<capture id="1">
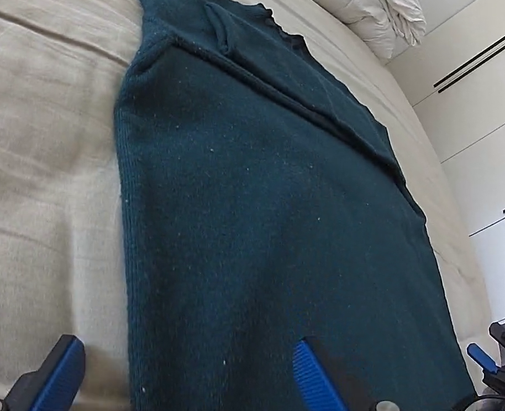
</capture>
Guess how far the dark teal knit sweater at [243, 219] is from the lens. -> Around 19.1 cm.
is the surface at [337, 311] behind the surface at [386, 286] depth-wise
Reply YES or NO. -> NO.
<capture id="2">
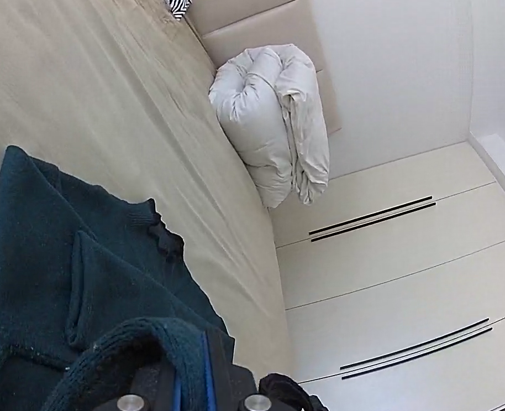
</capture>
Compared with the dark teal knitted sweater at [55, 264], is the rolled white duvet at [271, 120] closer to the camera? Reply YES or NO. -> NO.
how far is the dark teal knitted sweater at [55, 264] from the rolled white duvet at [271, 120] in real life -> Around 113.9 cm.
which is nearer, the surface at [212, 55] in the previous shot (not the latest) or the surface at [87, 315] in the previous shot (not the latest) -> The surface at [87, 315] in the previous shot (not the latest).
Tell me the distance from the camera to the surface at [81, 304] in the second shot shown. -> Around 22.0 cm.
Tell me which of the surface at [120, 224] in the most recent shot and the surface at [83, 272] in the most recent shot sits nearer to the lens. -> The surface at [83, 272] in the most recent shot.
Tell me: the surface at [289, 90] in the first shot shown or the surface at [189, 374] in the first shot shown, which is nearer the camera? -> The surface at [189, 374] in the first shot shown.
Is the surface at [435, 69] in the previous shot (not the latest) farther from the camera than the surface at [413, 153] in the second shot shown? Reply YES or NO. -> NO.
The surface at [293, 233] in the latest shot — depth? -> Around 240.6 cm.
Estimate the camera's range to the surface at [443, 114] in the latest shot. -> Around 223.7 cm.
